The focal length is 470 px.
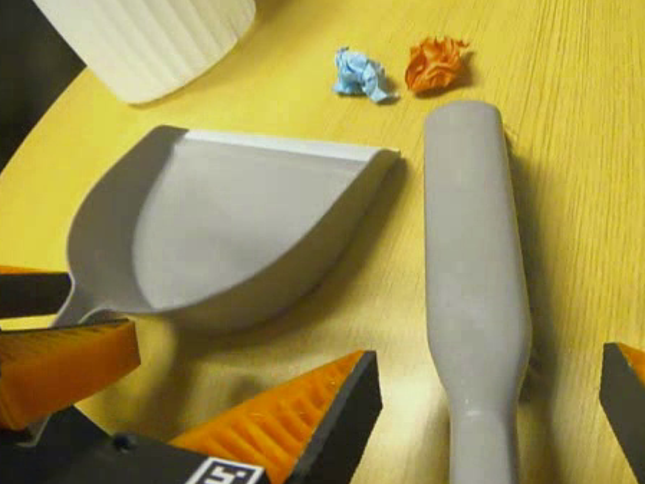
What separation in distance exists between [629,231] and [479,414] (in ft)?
0.362

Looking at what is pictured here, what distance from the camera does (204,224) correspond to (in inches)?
10.91

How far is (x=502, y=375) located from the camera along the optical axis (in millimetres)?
125

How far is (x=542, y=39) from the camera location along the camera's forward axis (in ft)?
0.797

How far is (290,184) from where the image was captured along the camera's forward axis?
26.3 centimetres

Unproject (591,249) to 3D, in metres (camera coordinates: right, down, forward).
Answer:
(0.107, 0.005, 0.168)

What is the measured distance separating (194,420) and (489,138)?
200 mm

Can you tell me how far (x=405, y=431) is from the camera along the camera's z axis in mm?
167

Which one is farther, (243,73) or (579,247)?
(243,73)

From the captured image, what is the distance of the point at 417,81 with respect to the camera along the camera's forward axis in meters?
0.251

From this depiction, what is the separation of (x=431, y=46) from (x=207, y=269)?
0.631ft

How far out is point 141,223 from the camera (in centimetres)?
30.2

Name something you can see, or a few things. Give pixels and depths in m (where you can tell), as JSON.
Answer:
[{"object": "grey broom", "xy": [473, 244]}, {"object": "dustpan", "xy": [226, 223], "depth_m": 0.269}]

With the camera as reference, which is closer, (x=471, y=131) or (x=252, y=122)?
(x=471, y=131)

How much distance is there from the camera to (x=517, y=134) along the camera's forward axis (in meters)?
0.214

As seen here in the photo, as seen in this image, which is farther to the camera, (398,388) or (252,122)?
(252,122)

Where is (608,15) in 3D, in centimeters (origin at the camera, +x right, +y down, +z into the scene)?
(17.4, -16.8, 23.1)

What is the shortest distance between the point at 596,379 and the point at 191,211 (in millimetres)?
242
